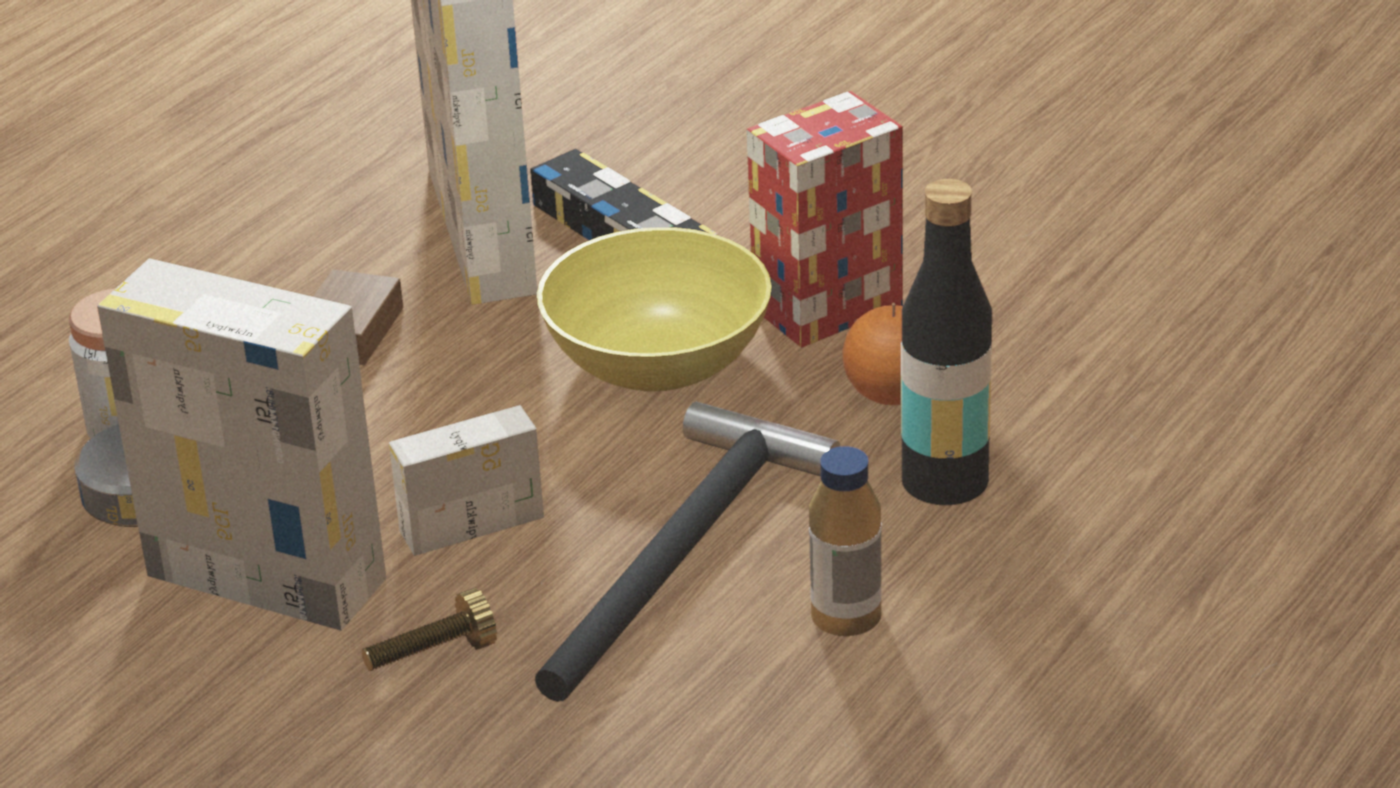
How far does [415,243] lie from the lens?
230.9 centimetres

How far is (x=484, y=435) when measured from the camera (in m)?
1.966

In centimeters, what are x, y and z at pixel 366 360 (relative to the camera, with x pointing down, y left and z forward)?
(-2.5, 24.5, 217.4)

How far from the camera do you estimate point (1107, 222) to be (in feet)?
7.530

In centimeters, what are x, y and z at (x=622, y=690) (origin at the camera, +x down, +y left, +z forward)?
(18.7, 4.9, 186.6)

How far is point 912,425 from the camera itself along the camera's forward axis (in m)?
1.985

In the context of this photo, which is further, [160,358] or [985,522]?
[985,522]

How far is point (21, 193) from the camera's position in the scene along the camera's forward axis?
2395 mm

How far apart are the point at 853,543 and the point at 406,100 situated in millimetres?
800

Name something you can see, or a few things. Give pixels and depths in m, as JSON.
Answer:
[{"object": "hammer", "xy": [680, 531], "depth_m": 1.958}, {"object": "bolt", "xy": [439, 632], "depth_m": 1.883}]

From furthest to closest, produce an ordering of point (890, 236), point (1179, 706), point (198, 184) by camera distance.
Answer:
point (198, 184) → point (890, 236) → point (1179, 706)

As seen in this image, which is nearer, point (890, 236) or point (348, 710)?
point (348, 710)

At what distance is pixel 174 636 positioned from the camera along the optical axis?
1.927 metres

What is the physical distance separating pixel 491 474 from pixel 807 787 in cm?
33.3

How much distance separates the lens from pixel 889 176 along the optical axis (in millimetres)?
2136

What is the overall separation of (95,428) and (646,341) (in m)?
0.402

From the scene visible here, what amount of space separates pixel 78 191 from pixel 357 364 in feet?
2.030

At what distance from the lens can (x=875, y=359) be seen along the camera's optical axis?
206.7 cm
